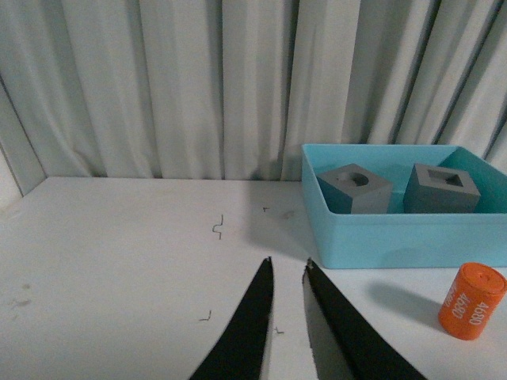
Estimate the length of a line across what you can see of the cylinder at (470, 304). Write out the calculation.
True size ≈ 9.3 cm
Opposite edges: (455, 337), (489, 267)
Size in the image = √((489 − 455)² + (337 − 267)²) = 78 px
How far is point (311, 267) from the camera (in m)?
0.092
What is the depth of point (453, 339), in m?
0.370
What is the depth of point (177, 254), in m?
0.489
